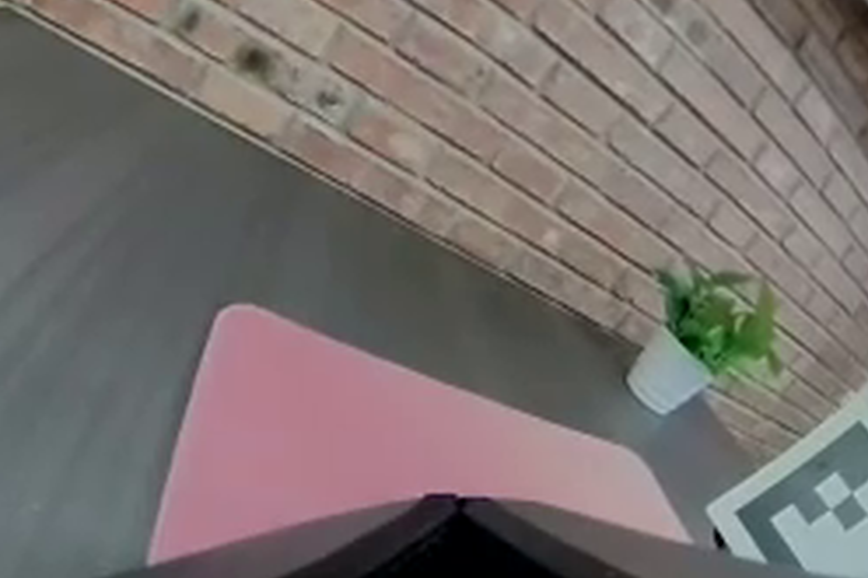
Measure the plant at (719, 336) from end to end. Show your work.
Physical size ≈ 13.3 cm
Edges: (719, 274), (719, 373)
Size in the image = 373 − 274 = 99 px
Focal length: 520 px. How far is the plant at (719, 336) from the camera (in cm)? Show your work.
Depth = focal length × physical size ÷ size in the image = 520 × 13.3 ÷ 99 = 69.9 cm
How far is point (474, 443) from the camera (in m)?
0.382
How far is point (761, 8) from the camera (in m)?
0.667
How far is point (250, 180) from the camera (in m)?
0.525
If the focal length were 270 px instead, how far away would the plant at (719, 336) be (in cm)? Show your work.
Depth = focal length × physical size ÷ size in the image = 270 × 13.3 ÷ 99 = 36.3 cm
